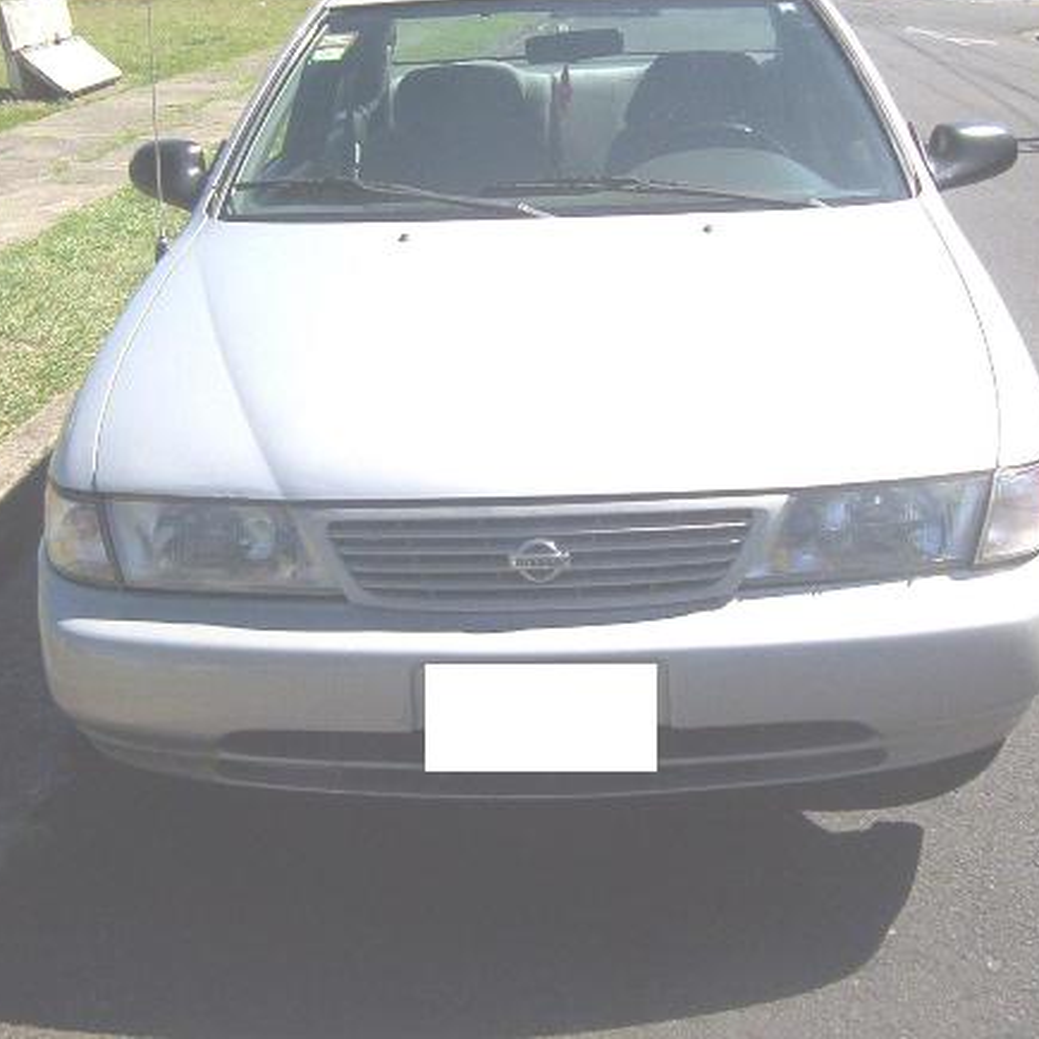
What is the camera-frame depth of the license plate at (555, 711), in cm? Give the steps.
Opposite edges: (423, 717), (657, 717)
True size across the view ≈ 32.6 cm
Size in the image = 657 - 423 = 234 px
Focal length ≈ 1710 px
Distance from the camera = focal length * true size / size in the image = 1710 * 32.6 / 234 = 238.2 cm
